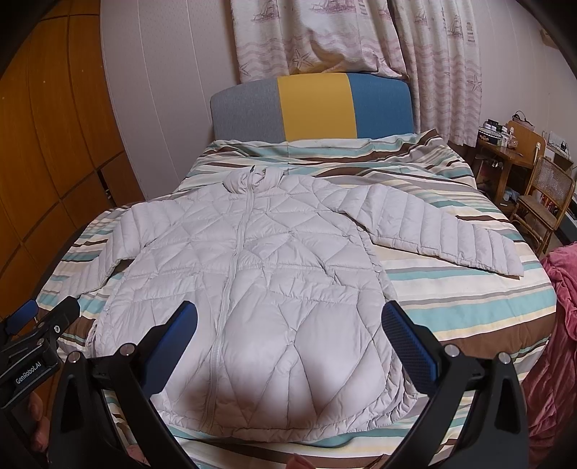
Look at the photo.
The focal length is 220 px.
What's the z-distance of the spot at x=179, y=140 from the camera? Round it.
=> 1.37 metres
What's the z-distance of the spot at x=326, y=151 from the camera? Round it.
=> 1.02 metres
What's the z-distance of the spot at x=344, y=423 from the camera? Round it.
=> 0.17 metres
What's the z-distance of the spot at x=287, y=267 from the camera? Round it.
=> 0.34 metres
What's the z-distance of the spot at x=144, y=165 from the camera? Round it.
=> 1.48 metres
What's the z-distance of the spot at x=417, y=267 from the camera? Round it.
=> 0.35 metres
